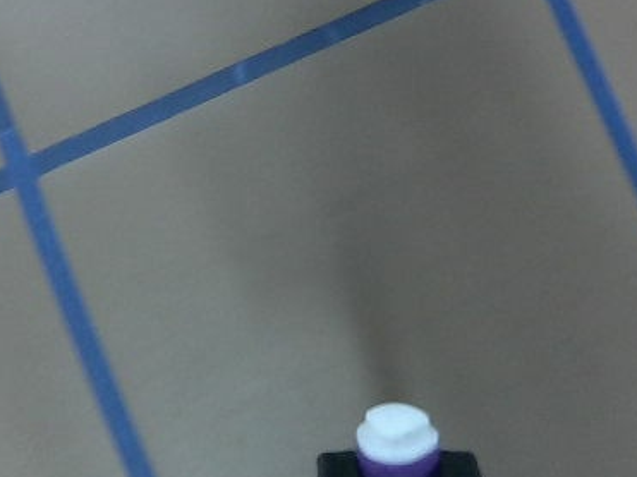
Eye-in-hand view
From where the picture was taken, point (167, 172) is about 0.34 meters away.
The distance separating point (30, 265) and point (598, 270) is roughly 0.24 meters.
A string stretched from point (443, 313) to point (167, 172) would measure 0.13 meters.
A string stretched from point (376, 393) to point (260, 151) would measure 0.11 meters.
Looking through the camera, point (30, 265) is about 0.34 meters away.
